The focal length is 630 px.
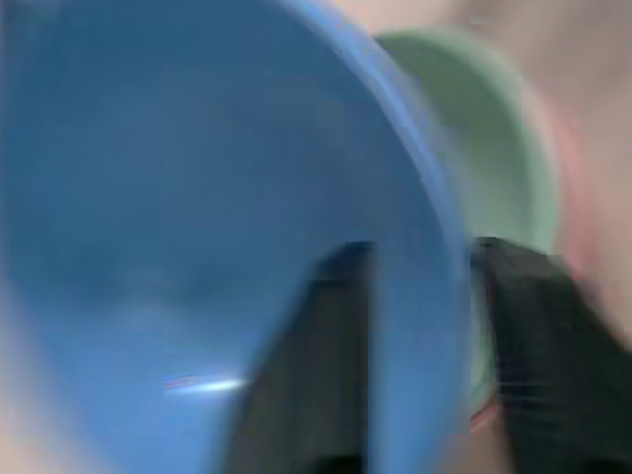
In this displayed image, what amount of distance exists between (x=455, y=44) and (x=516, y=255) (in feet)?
0.50

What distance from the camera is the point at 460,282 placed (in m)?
0.09

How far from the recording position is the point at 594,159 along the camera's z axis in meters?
0.21

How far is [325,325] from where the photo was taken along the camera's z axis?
0.07 metres

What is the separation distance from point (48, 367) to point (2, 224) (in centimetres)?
3.5

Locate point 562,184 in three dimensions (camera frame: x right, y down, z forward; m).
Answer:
(0.088, -0.019, 0.218)

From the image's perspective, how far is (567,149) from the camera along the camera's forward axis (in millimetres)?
221

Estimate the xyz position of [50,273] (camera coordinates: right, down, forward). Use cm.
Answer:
(-6.4, 0.8, 15.7)

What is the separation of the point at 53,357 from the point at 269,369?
0.340ft

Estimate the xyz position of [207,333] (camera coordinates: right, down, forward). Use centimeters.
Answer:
(-2.6, 2.4, 16.0)

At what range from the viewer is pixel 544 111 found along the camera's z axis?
23.1cm

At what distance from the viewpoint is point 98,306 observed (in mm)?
159

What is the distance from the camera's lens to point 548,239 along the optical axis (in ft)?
0.68

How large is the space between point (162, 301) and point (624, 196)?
0.15 meters

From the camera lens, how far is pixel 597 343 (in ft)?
0.23

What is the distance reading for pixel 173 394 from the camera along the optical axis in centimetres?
15.6

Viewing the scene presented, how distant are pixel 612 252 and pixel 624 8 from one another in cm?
9.2
